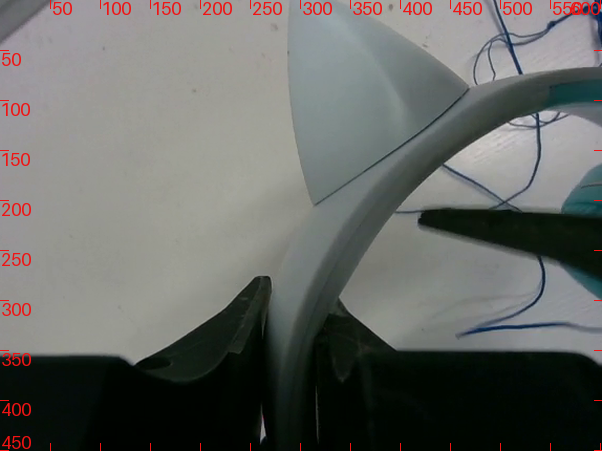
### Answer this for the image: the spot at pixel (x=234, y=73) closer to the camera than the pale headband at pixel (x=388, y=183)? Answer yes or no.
no

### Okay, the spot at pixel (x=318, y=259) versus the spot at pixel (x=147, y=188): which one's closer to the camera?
spot at pixel (x=318, y=259)

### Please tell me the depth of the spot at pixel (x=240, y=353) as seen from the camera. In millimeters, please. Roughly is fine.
79

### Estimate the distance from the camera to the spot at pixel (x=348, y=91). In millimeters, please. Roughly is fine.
95

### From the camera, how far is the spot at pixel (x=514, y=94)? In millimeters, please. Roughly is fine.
89

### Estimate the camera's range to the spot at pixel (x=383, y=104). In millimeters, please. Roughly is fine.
91

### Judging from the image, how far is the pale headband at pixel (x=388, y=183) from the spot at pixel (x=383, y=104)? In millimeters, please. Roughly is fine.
19

